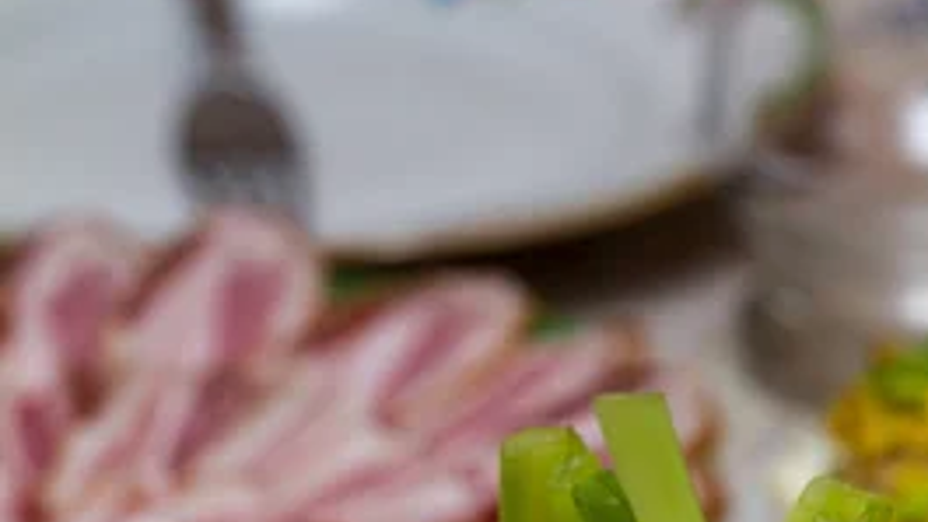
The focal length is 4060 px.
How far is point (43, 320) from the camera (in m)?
0.84
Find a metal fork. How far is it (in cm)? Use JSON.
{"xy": [225, 82], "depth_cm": 92.9}
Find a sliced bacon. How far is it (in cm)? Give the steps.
Position in the image: (530, 390)
Endpoints: (418, 450), (639, 338)
Size in pixels = sqrt((639 - 418)^2 + (450 - 338)^2) = 248 px
Physical size: about 5.0 cm
Distance from the camera = focal length * physical size / size in pixels = 4060 * 5.0 / 248 = 81.9 cm
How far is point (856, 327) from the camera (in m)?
0.88
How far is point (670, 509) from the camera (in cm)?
56.6
